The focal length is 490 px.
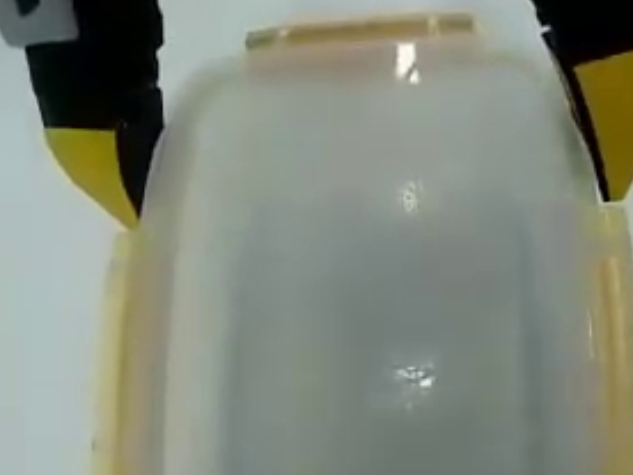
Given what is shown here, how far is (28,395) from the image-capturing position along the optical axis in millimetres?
196

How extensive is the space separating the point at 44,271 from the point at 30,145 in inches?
3.93

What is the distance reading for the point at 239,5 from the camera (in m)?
0.27

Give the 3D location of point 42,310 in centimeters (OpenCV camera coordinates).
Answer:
(-13.6, 2.7, 21.1)

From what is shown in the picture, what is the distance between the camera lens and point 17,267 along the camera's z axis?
0.23 m

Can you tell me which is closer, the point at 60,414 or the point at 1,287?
the point at 60,414

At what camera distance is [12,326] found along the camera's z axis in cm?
21.4

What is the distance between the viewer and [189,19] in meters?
0.27

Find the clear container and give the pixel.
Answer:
(368, 395)

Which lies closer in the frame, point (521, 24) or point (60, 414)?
point (60, 414)

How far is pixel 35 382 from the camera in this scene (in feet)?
0.65

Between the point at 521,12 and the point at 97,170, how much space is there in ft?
0.70

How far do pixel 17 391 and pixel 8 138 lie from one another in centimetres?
17.7

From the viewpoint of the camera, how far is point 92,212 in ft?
0.74

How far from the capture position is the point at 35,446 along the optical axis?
184mm

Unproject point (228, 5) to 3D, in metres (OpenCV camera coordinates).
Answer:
(-0.056, -0.142, 0.268)
